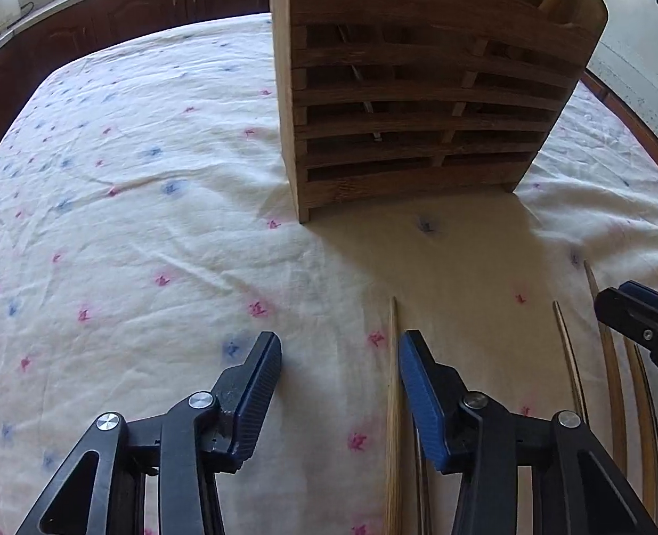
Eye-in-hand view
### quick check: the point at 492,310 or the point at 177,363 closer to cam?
point at 177,363

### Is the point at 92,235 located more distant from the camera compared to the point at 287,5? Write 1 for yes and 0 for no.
1

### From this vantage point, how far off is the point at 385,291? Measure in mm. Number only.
141

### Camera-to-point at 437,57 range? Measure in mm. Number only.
95

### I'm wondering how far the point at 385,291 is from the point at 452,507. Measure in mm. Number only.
97

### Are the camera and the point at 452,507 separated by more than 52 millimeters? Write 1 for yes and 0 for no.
1

